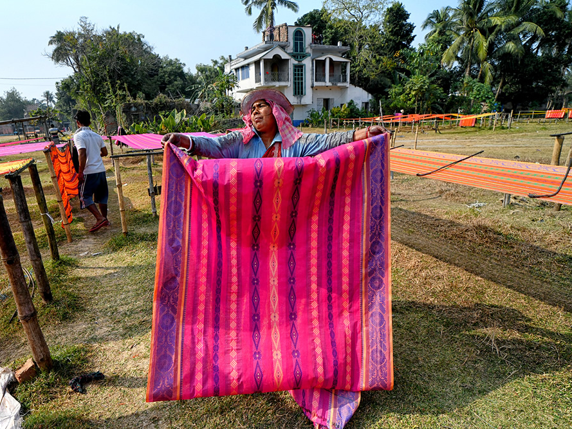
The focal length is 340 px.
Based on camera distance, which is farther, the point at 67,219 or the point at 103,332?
the point at 67,219

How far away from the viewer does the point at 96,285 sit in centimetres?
356

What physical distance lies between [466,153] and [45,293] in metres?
11.2

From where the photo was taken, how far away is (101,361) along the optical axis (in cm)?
248

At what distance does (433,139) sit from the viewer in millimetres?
15828

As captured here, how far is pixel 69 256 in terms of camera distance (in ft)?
13.9

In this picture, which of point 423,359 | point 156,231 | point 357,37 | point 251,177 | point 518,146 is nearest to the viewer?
point 251,177

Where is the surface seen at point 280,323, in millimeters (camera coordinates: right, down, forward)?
(-34, 648, 2012)

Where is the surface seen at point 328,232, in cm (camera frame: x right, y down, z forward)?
(26, 11, 206)

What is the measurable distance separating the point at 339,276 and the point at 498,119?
25352 millimetres

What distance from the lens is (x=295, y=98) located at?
1072 inches

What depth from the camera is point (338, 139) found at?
7.83 ft

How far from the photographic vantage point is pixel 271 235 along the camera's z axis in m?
2.02

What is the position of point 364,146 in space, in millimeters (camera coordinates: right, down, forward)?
(469, -403, 2029)

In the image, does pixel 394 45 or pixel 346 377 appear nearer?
pixel 346 377

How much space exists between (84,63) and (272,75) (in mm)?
12948

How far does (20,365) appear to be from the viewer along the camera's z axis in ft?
7.93

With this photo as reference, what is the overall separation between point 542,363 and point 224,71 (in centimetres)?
3651

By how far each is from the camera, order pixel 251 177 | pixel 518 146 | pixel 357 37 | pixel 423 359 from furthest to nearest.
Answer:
1. pixel 357 37
2. pixel 518 146
3. pixel 423 359
4. pixel 251 177

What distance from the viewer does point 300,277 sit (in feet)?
6.69

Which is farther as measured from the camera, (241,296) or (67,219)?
(67,219)

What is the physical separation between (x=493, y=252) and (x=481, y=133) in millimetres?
15653

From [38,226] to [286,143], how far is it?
16.5 ft
